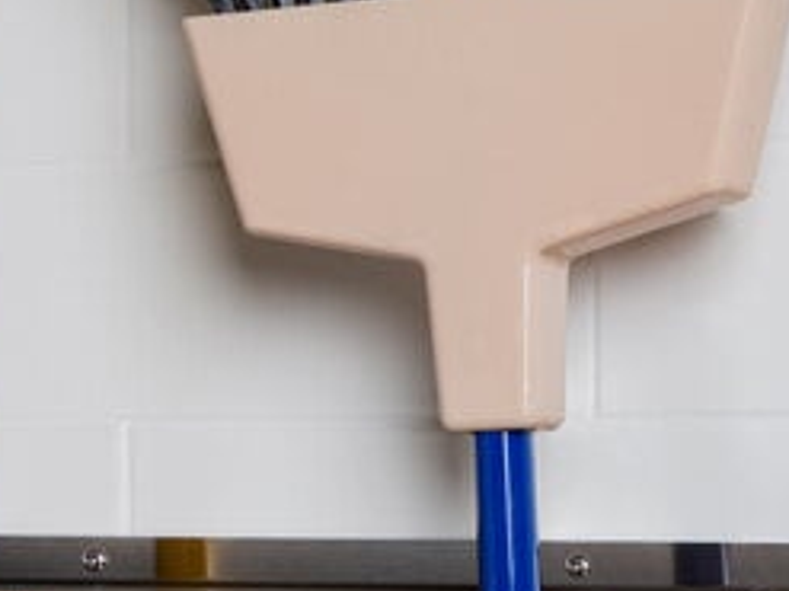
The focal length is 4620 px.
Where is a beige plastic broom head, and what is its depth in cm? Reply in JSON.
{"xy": [499, 142], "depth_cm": 176.3}
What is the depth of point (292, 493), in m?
1.91
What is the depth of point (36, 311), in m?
1.95
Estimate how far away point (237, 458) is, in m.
1.92
